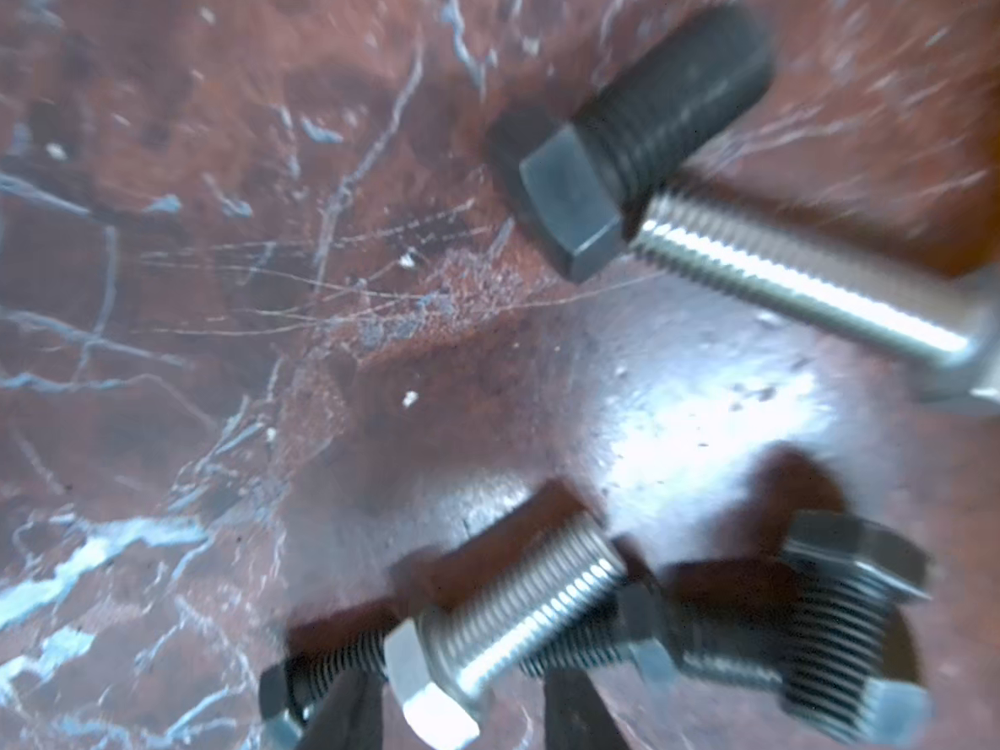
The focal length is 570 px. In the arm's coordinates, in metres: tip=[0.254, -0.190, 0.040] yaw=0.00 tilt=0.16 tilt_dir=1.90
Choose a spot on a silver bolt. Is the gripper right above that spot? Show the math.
Silver bolt: at (451, 651)
Going straight down, the gripper lands at: (468, 598)
Error right in the picture: about -0.003 m
Error up in the picture: about -0.009 m
Picture right, in the arm's axes = (cos(yaw), sin(yaw)) = (cos(0.00), sin(0.00)) = (1.000, 0.000)
Picture up, in the arm's axes = (-sin(yaw), cos(yaw)) = (0.000, 1.000)
Move = error right * picture right + error up * picture up = -0.003 * (1.000, 0.000) + (-0.009) * (0.000, 1.000) = (-0.003, -0.009) m
New position = tip + move = (0.254, -0.190) + (-0.003, -0.009) = (0.251, -0.199) m
Distance to move = sqrt((-0.003)^2 + (-0.009)^2) = 0.009 m
Lined up (within 0.02 m)? 0.009 < 0.02, so yes
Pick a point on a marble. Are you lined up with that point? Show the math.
Marble: at (124, 342)
Going straight down, the gripper lands at: (468, 598)
Error right in the picture: about -0.069 m
Error up in the picture: about 0.048 m
Picture right, in the arm's axes = (cos(yaw), sin(yaw)) = (cos(0.00), sin(0.00)) = (1.000, 0.000)
Picture up, in the arm's axes = (-sin(yaw), cos(yaw)) = (0.000, 1.000)
Move = error right * picture right + error up * picture up = -0.069 * (1.000, 0.000) + 0.048 * (0.000, 1.000) = (-0.069, 0.048) m
New position = tip + move = (0.254, -0.190) + (-0.069, 0.048) = (0.185, -0.142) m
Distance to move = sqrt((-0.069)^2 + 0.048^2) = 0.084 m
Lined up (within 0.02 m)? 0.084 >= 0.02, so no
